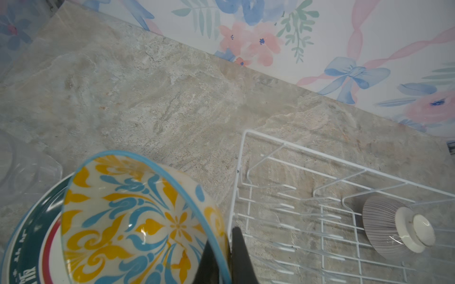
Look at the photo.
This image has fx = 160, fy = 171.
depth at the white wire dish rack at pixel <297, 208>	12.6 inches
